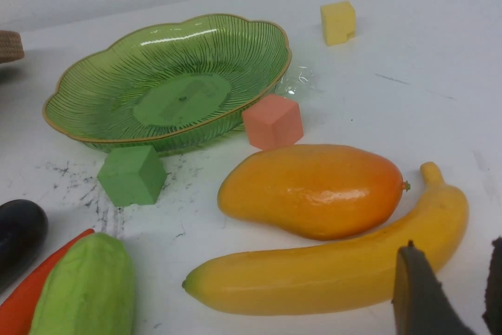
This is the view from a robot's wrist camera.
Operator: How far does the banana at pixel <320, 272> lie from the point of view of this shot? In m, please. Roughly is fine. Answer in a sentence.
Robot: In this image, the depth of the banana at pixel <320, 272> is roughly 0.23 metres.
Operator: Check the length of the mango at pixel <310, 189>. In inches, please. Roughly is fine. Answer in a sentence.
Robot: The longest visible dimension of the mango at pixel <310, 189> is 4 inches.
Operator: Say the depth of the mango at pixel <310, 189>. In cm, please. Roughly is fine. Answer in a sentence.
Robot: The distance between the lens and the mango at pixel <310, 189> is 26 centimetres.
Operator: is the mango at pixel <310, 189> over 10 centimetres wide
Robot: nope
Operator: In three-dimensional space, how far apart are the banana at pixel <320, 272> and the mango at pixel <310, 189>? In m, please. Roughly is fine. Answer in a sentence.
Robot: A string stretched from the banana at pixel <320, 272> to the mango at pixel <310, 189> would measure 0.05 metres.
